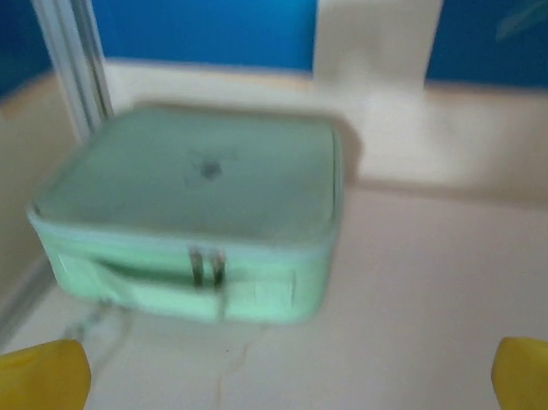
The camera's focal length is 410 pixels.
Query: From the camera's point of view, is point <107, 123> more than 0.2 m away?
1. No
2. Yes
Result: 2.
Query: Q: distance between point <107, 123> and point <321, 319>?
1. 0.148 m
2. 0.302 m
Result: 2.
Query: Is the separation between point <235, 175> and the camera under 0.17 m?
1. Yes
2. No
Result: 2.
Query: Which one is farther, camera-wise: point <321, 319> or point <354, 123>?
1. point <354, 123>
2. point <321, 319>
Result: 1.
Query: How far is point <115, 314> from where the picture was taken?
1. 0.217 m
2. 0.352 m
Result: 2.
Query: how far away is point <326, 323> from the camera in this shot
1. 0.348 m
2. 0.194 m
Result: 1.
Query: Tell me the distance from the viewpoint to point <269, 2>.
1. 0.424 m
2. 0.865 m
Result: 1.
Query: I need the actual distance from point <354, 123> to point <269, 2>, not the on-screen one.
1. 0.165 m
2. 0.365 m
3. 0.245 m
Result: 1.
